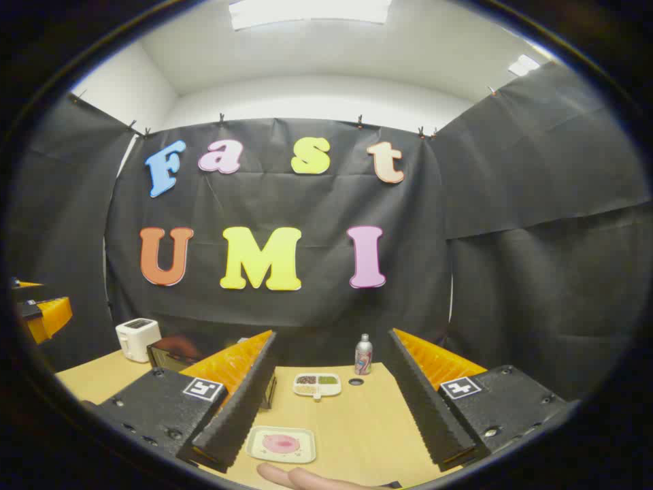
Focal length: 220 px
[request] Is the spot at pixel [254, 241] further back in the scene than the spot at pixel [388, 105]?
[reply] No
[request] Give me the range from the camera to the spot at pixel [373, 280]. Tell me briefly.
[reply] Somewhere near 95.1 centimetres.
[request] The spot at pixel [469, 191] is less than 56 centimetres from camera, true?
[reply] No
